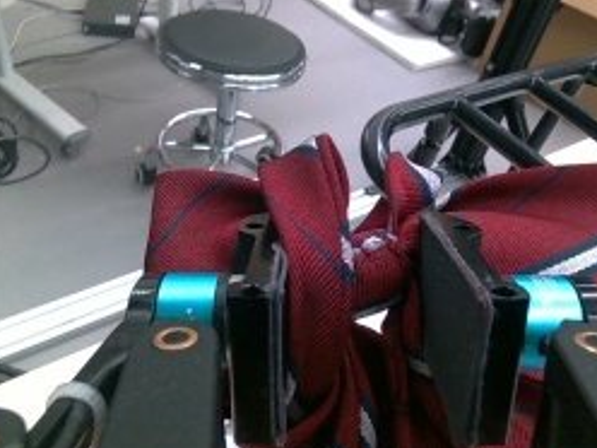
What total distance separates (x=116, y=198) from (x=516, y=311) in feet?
4.42

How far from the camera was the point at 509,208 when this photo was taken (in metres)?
0.10

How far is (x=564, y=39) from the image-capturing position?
6.357 feet

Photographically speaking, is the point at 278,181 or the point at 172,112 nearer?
the point at 278,181

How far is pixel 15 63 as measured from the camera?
5.594 feet

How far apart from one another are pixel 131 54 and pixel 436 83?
1.19 metres

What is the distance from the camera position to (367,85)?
2.01 metres

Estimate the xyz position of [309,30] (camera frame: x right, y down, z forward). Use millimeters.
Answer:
(48, -856, 2319)

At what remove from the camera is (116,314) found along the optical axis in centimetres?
108.2

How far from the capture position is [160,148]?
1.31 meters

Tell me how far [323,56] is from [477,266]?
217.4 cm

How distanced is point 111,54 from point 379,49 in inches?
43.55

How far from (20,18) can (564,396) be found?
7.517ft

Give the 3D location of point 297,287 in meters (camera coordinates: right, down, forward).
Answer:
(0.000, 0.010, 0.084)

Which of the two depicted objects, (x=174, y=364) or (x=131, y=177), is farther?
(x=131, y=177)

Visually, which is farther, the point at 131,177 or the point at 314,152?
the point at 131,177

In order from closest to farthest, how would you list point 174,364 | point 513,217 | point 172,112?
point 174,364
point 513,217
point 172,112

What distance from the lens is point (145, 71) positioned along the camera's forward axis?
180.5 centimetres

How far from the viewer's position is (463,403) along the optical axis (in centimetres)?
7.5

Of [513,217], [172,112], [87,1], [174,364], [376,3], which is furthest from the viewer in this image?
[376,3]

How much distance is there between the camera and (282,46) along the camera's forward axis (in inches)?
44.44

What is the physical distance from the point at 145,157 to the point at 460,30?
1.61 m

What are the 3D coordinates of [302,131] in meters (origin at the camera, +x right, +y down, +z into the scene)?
(0.012, -0.300, 1.701)
